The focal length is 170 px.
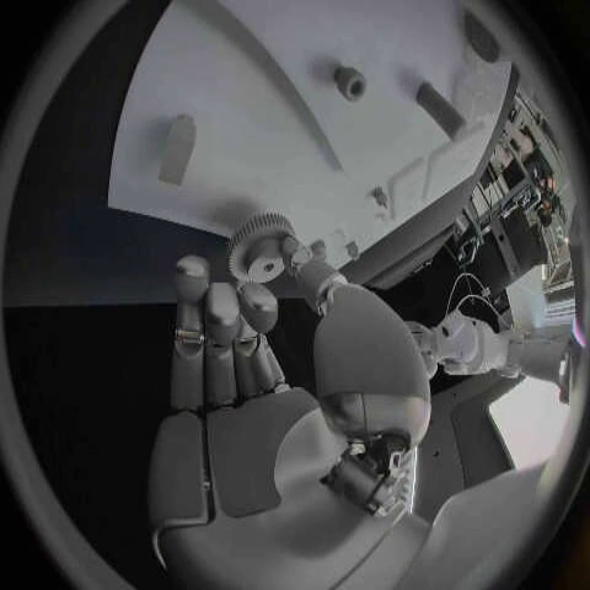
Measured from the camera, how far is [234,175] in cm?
10.1

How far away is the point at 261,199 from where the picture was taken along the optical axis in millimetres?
130

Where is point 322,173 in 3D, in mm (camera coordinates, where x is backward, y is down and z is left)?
(-128, -84, -28)

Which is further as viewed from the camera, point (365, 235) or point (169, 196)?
point (365, 235)

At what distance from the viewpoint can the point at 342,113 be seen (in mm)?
74

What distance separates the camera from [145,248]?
0.374 feet

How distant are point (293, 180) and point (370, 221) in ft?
0.55

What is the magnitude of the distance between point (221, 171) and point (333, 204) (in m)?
0.12

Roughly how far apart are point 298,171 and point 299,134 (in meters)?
0.03

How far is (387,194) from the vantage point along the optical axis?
0.599 feet

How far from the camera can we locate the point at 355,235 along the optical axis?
10.15 inches

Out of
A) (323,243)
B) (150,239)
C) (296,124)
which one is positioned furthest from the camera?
(323,243)

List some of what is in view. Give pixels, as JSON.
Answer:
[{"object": "small toothed gear", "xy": [261, 245]}]

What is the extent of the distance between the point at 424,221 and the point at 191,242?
510mm

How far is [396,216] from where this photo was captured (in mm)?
244

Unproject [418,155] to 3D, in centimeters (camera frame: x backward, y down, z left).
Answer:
(-12.8, -12.5, -14.4)

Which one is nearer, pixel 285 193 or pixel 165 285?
pixel 285 193

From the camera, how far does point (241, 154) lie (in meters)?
0.09
